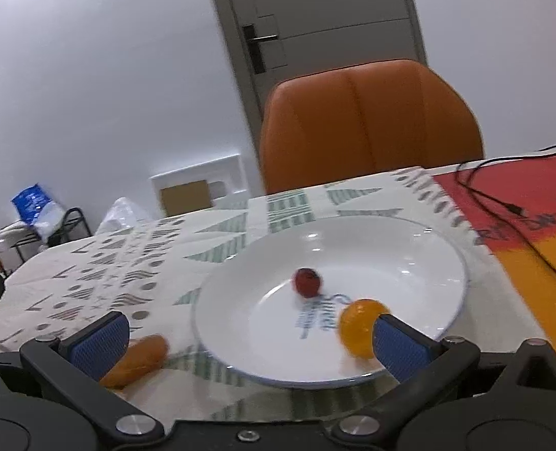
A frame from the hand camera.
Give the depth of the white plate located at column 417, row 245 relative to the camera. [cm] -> 31.2 cm
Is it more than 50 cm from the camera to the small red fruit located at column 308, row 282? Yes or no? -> No
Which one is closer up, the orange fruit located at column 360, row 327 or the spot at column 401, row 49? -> The orange fruit located at column 360, row 327
